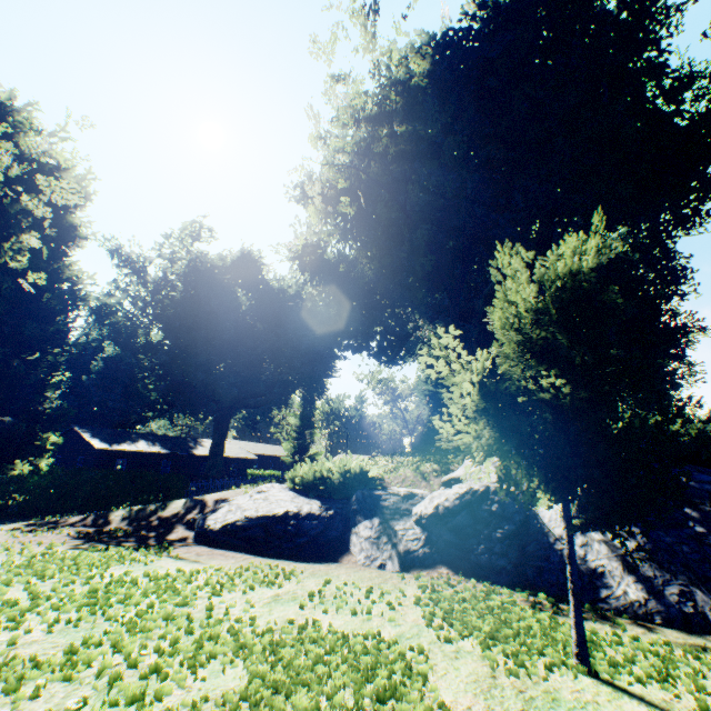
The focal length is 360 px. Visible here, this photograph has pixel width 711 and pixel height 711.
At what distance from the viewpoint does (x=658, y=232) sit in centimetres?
2264

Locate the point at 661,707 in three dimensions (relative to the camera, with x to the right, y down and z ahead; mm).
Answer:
(2769, 3182, 3217)

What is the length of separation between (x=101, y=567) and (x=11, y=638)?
107 inches

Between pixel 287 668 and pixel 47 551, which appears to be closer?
pixel 287 668

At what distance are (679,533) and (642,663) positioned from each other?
349 cm

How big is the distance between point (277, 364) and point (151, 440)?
57.7ft

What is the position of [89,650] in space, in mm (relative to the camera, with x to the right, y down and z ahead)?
(-2776, 3077, 3709)

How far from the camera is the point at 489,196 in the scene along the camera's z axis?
21000 millimetres

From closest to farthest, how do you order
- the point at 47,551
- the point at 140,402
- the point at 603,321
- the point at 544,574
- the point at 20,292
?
1. the point at 603,321
2. the point at 544,574
3. the point at 47,551
4. the point at 20,292
5. the point at 140,402

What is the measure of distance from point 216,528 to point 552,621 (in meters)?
7.27

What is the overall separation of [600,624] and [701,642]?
1.10m

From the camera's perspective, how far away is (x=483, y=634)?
14.5ft

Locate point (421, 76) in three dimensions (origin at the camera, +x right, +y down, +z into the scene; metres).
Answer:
(3.34, -14.12, 17.97)

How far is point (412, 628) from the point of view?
4586 mm

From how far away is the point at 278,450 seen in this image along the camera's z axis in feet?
238

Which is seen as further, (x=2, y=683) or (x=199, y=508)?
(x=199, y=508)

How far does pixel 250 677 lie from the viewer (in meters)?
3.28

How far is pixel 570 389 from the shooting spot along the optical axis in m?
4.02

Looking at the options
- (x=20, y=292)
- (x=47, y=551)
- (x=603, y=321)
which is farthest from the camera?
(x=20, y=292)

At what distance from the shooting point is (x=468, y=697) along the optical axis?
3.23m

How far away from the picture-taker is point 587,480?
416cm

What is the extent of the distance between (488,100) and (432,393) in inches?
1129

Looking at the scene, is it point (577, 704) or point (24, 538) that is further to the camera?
point (24, 538)
